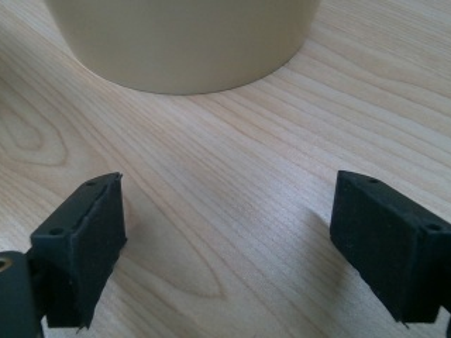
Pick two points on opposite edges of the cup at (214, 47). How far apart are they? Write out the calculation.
Actual size: about 10.3 cm
Endpoints: (71, 47), (299, 47)
Size in the image = 299 - 71 = 228 px
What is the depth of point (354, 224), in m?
0.079
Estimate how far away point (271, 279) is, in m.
0.096
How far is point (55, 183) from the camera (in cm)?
11.3
